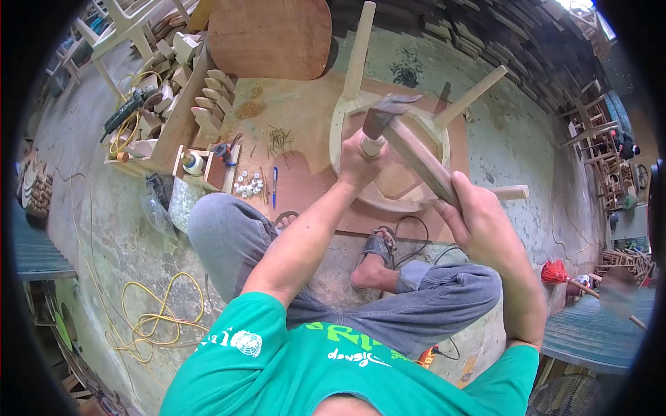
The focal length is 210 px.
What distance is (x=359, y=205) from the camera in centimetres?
77.4

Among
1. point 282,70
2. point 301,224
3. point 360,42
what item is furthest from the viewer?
point 282,70

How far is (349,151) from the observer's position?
0.354 meters

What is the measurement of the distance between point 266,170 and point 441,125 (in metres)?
0.765

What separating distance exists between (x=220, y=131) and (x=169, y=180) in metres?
0.280

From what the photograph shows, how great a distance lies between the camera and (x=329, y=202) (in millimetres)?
363

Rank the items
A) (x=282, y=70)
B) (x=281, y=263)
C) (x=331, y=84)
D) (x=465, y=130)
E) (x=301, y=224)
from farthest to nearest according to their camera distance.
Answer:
(x=465, y=130) > (x=331, y=84) > (x=282, y=70) > (x=301, y=224) > (x=281, y=263)

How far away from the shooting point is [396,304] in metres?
0.462

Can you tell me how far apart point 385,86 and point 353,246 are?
2.409ft

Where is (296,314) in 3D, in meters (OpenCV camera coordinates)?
(-0.091, 0.211, 0.406)

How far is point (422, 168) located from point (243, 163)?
671 mm

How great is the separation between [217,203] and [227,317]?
6.24 inches

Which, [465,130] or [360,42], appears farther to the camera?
[465,130]

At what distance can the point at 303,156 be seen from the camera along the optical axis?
0.749 m

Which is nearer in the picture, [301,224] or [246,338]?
[246,338]

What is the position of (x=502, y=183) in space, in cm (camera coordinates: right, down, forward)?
(94.3, -17.4, 95.9)

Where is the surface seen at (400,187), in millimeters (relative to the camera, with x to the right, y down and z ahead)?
(230, -100, 783)

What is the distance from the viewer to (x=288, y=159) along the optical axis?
29.26 inches

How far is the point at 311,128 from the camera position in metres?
0.771

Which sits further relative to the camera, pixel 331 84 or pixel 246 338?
pixel 331 84

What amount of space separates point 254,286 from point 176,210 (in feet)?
1.842

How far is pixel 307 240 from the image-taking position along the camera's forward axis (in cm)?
32.2

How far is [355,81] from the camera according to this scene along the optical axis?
2.243 feet
